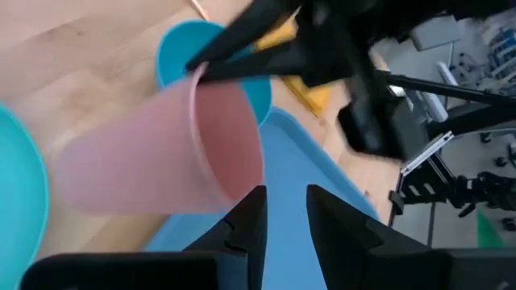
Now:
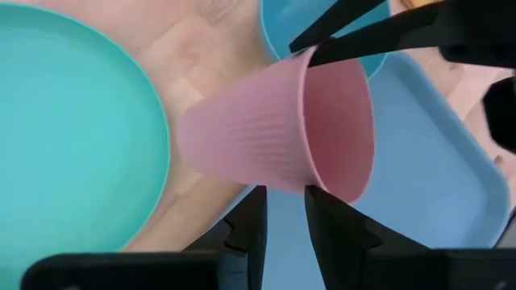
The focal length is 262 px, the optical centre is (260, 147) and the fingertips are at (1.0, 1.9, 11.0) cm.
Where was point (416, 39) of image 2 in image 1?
[278, 62]
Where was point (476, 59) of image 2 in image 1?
[321, 80]
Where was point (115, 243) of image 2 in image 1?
out of view
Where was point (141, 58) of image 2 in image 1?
[15, 107]
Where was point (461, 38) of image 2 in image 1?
[307, 59]
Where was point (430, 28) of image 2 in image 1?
[287, 53]
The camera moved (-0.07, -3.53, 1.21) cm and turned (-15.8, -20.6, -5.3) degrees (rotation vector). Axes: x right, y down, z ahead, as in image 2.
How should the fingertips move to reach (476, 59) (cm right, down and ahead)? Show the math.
Match in image 1: (321, 80)
Lens distortion: small
Without the rotation = (321, 80) rotated by (15.8, 20.6, 5.3) degrees = (465, -15)
Shift in y = -15 − 59 = -74 px
Pixels from centre = -15 − 147 = -162 px
Depth = (focal length × move down − pixels from centre × move ahead) / shift = (262 × (-3.53) − (-162) × 1.21) / (-74) = (-924.86 − (-196.02)) / (-74) = -728.84 / (-74) = 9.8 cm
Right of the camera = (x − centre x) × depth / focal length = (476 − 260) × 9.8 / 262 = 8.1 cm
Down from the camera = (y − centre y) × depth / focal length = (59 − 147) × 9.8 / 262 = -3.3 cm
Offset = (right, down, depth) − fingertips = (8.1, -3.3, 9.8) − (1.0, 1.9, 11.0) = (7.1, -5.2, -1.2) cm
Between the fingers? no
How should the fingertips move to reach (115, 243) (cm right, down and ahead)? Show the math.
Match in image 1: out of view, so can't triangulate
Estimated depth ≈ 27.3 cm
Right of the camera = (x − centre x) × depth / focal length = (115 − 260) × 27.3 / 262 = -15.1 cm
Down from the camera = (y − centre y) × depth / focal length = (243 − 147) × 27.3 / 262 = 10.0 cm
Offset = (right, down, depth) − fingertips = (-15.1, 10.0, 27.3) − (1.0, 1.9, 11.0) = (-16.1, 8.1, 16.3) cm
Between the fingers? no
